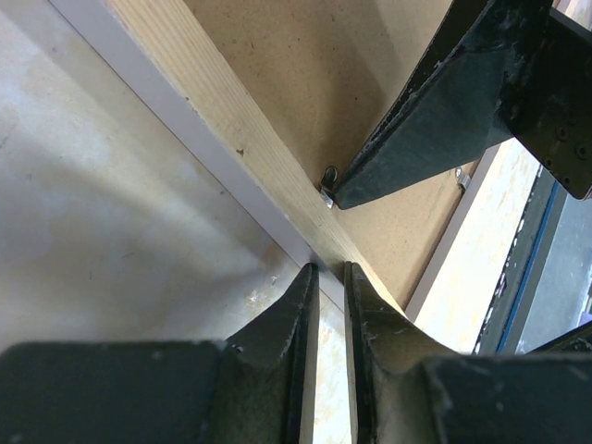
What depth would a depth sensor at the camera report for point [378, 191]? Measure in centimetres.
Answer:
15.5 centimeters.
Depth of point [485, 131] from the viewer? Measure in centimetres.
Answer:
14.9 centimeters.
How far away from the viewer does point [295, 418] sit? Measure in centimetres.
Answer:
6.5 centimeters.
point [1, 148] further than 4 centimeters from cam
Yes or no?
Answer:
Yes.
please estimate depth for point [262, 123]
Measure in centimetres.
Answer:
11.2 centimeters.
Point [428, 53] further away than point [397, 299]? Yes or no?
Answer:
No.
